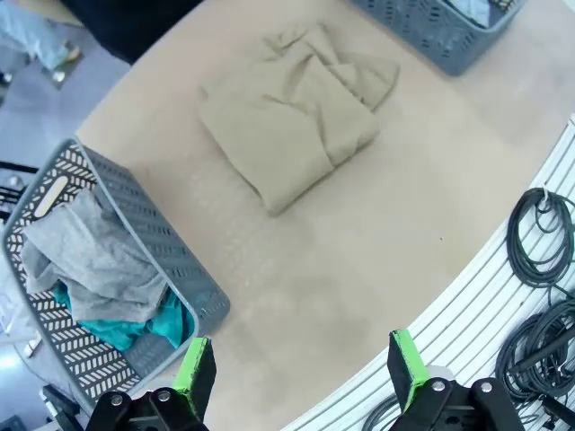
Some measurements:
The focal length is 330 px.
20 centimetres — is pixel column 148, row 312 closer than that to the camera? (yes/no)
no

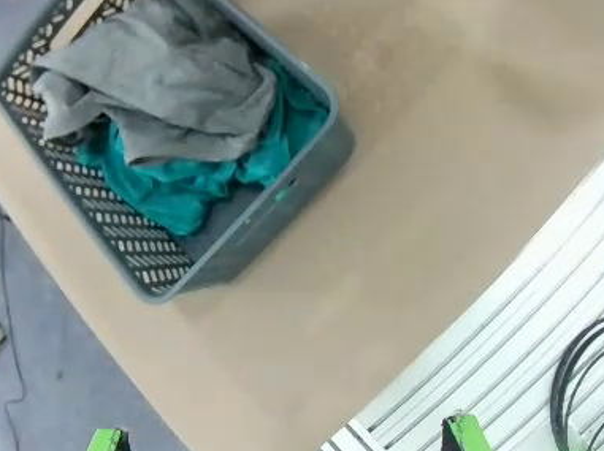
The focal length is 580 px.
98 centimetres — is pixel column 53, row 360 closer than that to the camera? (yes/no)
no

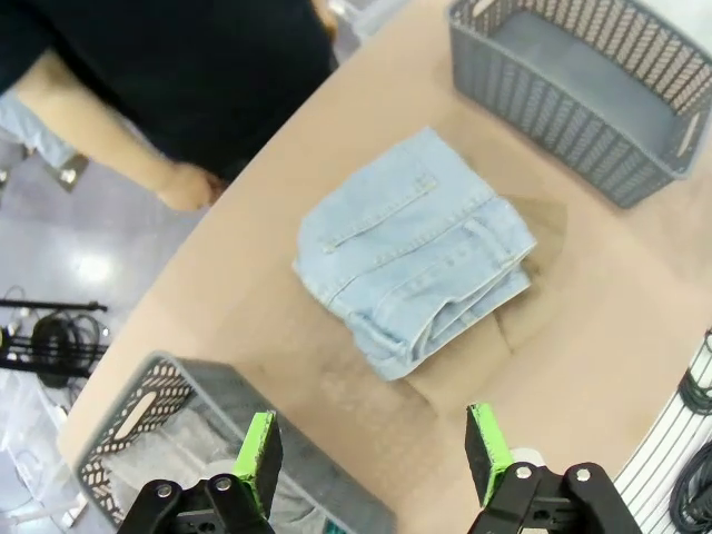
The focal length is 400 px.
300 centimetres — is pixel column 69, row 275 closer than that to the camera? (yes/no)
yes

